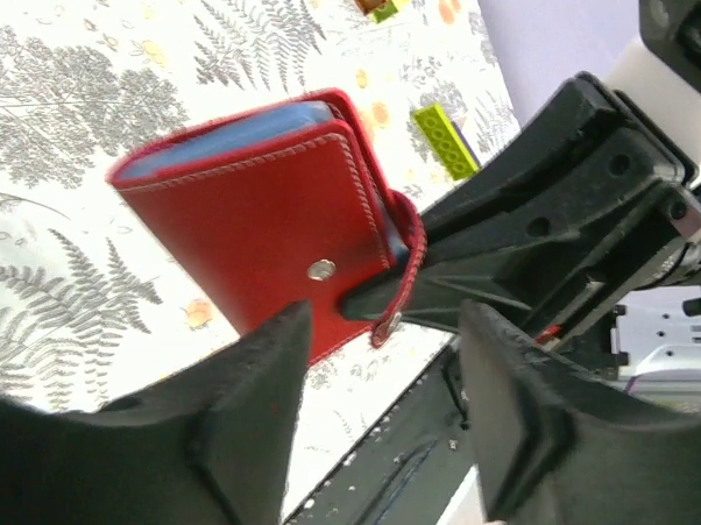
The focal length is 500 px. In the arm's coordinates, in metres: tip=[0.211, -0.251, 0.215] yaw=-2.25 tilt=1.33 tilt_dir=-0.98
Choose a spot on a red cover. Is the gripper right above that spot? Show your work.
Red cover: at (256, 211)
Where the gripper would land: (110, 359)
Gap right in the image ≈ -0.031 m (measured parallel to the ground, though from here the point appears right of the landing spot)
Gap up in the image ≈ 0.030 m
Image right, in the arm's axes = (cos(yaw), sin(yaw)) = (cos(-2.25), sin(-2.25)) = (-0.628, -0.778)
Image up, in the arm's axes = (-sin(yaw), cos(yaw)) = (0.778, -0.628)
Move = gap right × image right + gap up × image up = -0.031 × (-0.628, -0.778) + 0.030 × (0.778, -0.628) = (0.043, 0.005) m
New position = tip + move = (0.211, -0.251) + (0.043, 0.005) = (0.254, -0.246) m
Distance to move = √(0.043² + 0.005²) = 0.043 m
Lined up (within 0.02 m)? 0.043 ≥ 0.02, so no
